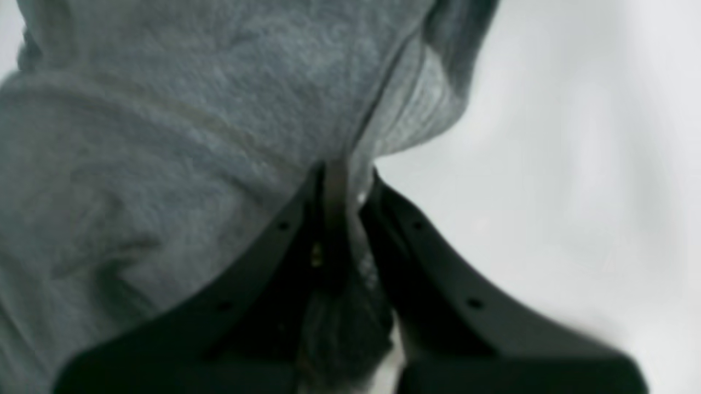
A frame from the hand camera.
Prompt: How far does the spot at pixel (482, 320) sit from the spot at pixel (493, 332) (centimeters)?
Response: 0.3

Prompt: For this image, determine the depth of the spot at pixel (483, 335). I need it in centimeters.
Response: 5.1

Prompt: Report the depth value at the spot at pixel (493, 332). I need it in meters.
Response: 0.052

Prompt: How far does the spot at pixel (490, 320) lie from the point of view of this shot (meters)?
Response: 0.055

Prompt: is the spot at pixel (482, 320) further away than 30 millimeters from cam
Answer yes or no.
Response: Yes.

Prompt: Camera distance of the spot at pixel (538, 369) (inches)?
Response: 1.5

